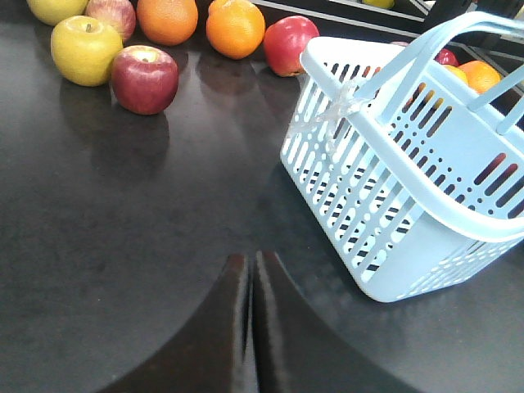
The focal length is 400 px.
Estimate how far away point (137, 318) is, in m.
0.320
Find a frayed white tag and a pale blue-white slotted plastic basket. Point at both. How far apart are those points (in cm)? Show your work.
Frayed white tag: at (327, 115), depth ≈ 35.5 cm
Pale blue-white slotted plastic basket: at (394, 221), depth ≈ 33.3 cm
Offset in the image plane ≈ 10.4 cm
Depth offset = 35.5 − 33.3 = 2.2 cm
Total distance = √(offset in the image plane² + depth offset²) = √(10.4² + 2.2²) = 10.6 cm
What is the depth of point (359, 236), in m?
0.408
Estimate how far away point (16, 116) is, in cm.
44.4
